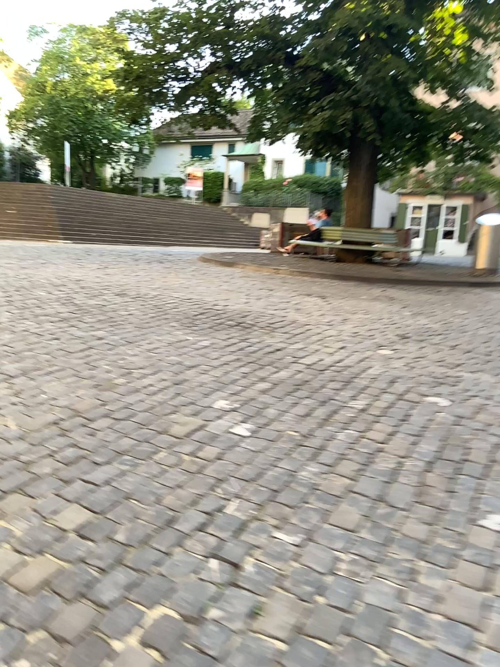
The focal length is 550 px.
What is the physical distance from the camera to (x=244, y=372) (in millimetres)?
3980

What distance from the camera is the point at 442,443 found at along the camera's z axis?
3043mm

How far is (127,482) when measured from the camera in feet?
7.79

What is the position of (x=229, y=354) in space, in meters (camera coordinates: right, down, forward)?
(-0.16, 0.22, 4.37)

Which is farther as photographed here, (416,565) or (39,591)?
(416,565)

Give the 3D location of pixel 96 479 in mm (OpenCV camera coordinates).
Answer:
(-651, 653, 2367)

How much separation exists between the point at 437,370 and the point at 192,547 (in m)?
2.99

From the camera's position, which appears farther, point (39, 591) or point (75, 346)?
point (75, 346)

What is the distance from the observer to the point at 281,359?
172 inches

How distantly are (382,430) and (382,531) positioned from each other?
104 cm

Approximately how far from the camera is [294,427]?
3.12 m

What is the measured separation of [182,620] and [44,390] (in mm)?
1994

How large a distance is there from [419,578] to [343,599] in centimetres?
31

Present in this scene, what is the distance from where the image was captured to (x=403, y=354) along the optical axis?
15.6ft

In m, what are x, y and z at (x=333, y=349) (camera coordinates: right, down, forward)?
(0.73, 0.20, 4.77)

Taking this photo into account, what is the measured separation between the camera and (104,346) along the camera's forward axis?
4.28 m

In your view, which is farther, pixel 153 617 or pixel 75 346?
pixel 75 346

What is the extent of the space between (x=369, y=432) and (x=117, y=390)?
5.01 ft

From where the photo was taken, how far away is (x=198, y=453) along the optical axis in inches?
106

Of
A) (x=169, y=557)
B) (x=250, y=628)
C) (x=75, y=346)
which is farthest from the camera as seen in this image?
(x=75, y=346)

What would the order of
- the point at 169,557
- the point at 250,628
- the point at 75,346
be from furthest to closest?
1. the point at 75,346
2. the point at 169,557
3. the point at 250,628

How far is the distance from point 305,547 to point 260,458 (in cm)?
70

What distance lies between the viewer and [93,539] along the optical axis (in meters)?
1.97
